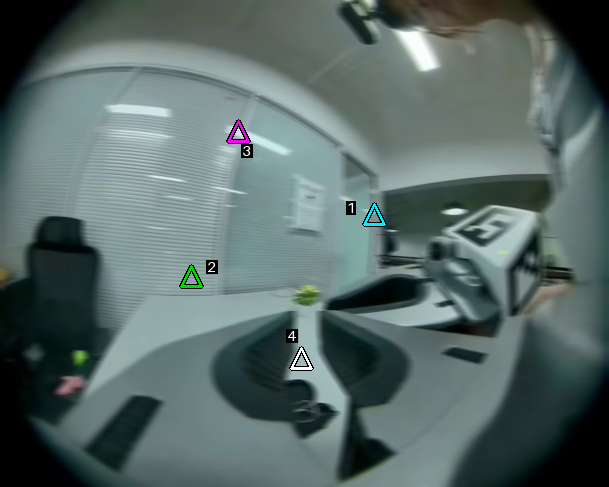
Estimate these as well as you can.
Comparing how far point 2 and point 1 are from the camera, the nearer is point 2.
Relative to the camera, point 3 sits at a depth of 82.4 cm.
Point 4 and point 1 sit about 216.0 cm from each other.
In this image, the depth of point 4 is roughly 37.4 cm.
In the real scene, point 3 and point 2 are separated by 102.6 cm, point to point.
